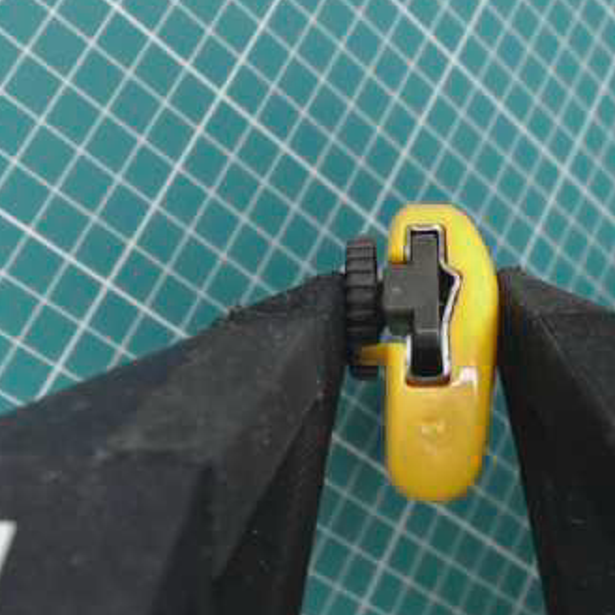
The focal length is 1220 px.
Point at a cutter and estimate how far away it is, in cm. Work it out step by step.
Pixel: (435, 396)
Opposite edges: (420, 499), (433, 205)
Apparent size = √((433 - 420)² + (499 - 205)²) = 294 px
True size ≈ 3.6 cm
Distance = focal length × true size / apparent size = 1220 × 3.6 / 294 = 14.9 cm
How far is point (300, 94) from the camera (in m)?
0.277
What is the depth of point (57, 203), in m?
0.242
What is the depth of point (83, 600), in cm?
7.5
